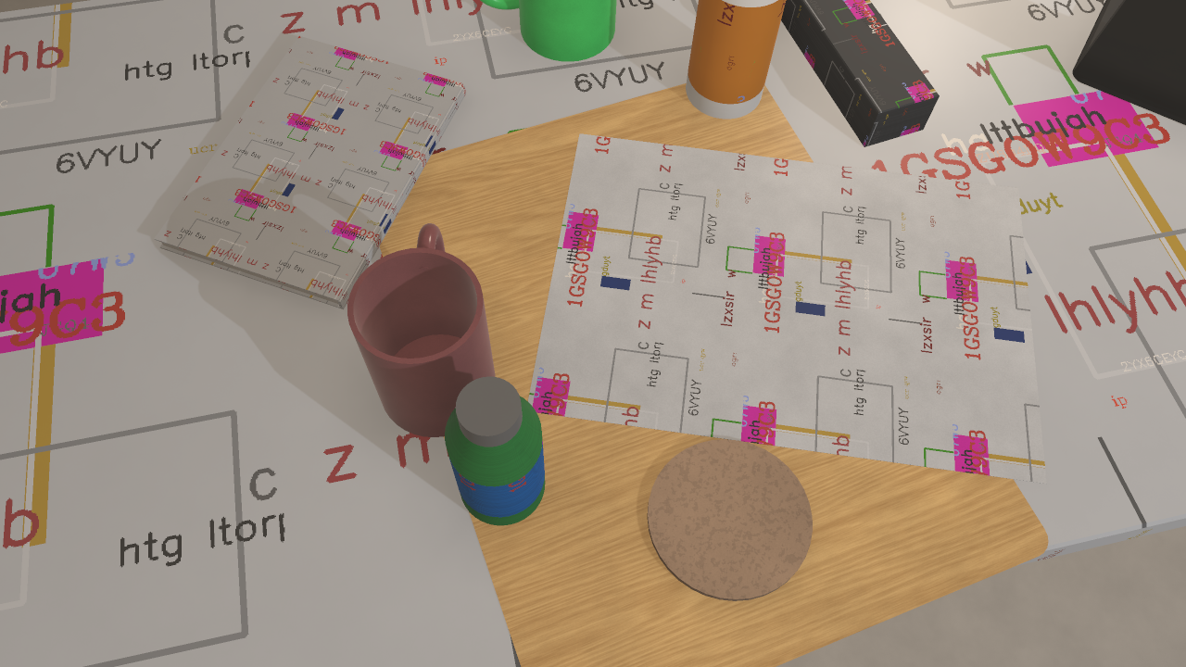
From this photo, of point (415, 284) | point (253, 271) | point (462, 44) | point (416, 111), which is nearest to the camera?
point (415, 284)

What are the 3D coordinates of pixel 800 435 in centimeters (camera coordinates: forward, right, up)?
(54.4, 11.9, -5.9)

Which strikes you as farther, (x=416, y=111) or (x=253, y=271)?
(x=416, y=111)

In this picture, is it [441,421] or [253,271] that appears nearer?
[441,421]

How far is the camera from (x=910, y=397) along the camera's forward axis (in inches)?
21.93

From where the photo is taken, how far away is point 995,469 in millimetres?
537

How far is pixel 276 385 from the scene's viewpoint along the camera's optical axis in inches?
21.76

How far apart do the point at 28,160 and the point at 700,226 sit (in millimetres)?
446

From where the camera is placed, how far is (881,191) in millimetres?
630

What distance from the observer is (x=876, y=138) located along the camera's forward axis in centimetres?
64.4

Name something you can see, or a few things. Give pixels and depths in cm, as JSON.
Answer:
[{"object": "bottle", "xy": [496, 451], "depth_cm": 44.2}]

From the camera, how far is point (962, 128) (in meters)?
0.66

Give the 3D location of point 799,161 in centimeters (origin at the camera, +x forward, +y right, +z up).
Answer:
(64.1, 13.9, 11.6)

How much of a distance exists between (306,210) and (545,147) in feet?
0.53

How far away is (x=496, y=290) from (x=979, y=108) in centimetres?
36.7

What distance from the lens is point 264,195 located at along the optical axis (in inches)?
23.84

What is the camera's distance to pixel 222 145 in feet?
2.05

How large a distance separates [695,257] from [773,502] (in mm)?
167
